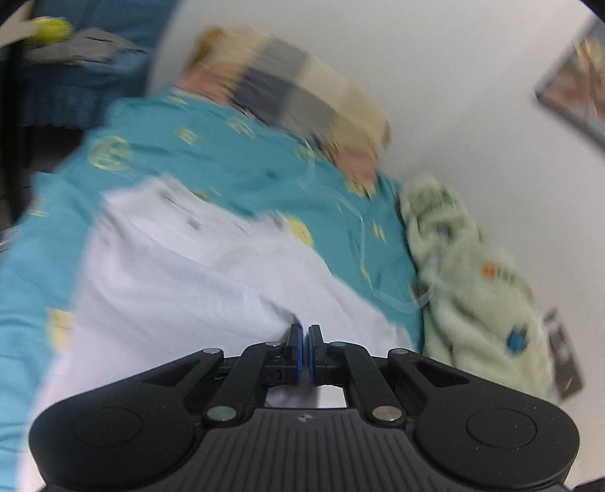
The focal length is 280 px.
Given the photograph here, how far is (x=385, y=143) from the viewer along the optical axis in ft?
3.293

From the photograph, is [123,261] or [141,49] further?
[141,49]

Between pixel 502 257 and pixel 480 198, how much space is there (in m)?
0.548

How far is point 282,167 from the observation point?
0.598m

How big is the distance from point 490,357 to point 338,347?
417 mm

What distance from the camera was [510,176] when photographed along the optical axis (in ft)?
2.692

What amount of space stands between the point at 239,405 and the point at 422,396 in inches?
1.91

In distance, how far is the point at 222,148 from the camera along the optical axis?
20.70 inches

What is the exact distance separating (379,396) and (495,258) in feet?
1.975

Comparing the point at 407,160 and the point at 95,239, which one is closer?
the point at 95,239

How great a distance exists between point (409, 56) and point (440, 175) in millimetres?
564

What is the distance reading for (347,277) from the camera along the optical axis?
1.659 feet

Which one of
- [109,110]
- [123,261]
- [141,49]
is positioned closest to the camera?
[123,261]

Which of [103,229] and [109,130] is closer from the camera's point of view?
[103,229]

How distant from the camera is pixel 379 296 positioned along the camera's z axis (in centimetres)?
54.3

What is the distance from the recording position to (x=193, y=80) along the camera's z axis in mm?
651

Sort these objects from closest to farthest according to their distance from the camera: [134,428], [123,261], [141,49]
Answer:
[134,428] < [123,261] < [141,49]

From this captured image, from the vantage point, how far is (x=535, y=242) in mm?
689

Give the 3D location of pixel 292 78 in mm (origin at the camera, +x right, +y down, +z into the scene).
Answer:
(-43, -580, 750)

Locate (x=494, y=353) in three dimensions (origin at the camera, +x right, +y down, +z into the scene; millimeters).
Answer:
(314, 149, 377)

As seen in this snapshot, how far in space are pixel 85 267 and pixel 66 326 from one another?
6.4 centimetres

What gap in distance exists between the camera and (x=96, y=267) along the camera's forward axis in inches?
8.92

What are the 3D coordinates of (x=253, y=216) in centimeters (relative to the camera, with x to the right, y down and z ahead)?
(-8.5, -7.6, 44.9)
